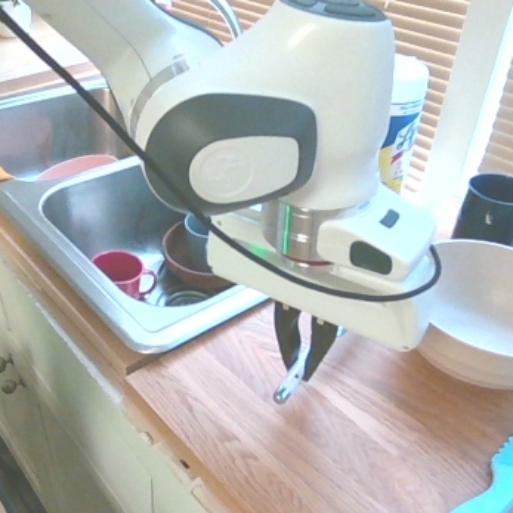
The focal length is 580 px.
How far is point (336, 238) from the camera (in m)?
0.415
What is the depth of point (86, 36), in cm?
41.1
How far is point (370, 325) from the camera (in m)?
0.465
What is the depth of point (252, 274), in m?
0.520
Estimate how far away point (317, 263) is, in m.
0.453
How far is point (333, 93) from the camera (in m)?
0.356
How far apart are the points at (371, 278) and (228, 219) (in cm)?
13.3
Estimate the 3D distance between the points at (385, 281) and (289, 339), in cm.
14.6
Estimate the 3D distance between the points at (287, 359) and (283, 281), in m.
0.103
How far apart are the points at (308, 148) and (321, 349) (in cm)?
22.8
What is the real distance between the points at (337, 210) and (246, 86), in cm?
11.6
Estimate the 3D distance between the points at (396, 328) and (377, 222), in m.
0.088
